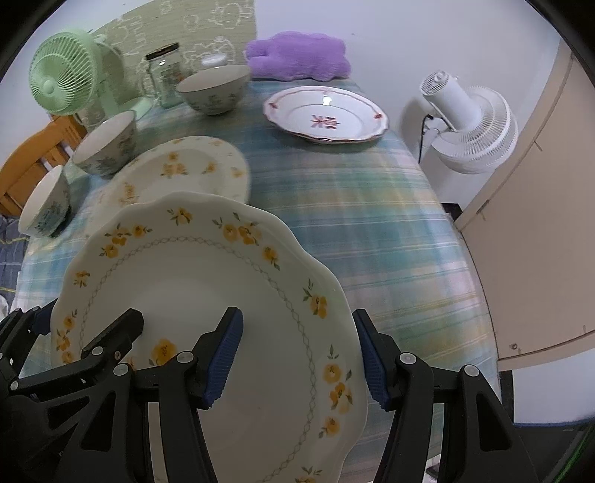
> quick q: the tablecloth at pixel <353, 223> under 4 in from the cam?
no
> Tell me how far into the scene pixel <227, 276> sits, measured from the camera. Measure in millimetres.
127 mm from the camera.
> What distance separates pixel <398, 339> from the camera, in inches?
Its depth is about 6.7 in.
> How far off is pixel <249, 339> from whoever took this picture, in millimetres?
Maybe 118 mm.
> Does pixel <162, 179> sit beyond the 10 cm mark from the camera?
yes
